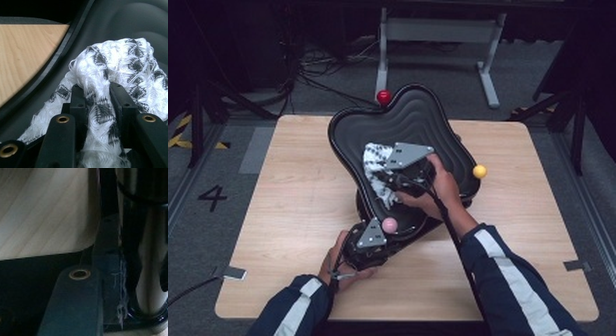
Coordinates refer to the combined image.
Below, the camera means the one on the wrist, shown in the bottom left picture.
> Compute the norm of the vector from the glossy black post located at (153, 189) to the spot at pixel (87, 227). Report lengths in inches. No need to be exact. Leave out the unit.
4
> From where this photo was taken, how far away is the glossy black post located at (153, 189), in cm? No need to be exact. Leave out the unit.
5
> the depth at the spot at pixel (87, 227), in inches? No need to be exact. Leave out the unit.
6
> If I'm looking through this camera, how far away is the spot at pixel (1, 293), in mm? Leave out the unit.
110
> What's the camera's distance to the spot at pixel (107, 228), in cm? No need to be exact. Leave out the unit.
10
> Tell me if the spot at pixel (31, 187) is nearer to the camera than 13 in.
yes
